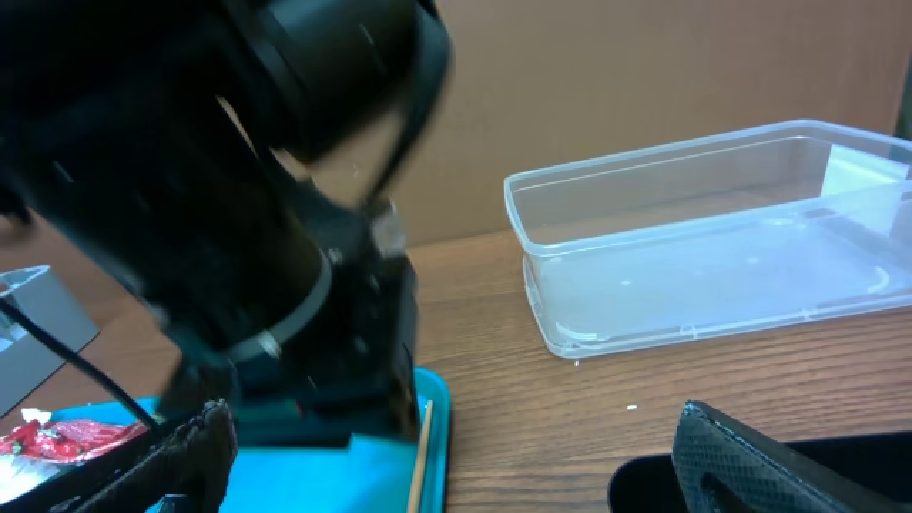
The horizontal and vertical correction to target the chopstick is 2 centimeters left and 18 centimeters down.
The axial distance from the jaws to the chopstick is 13 centimeters.
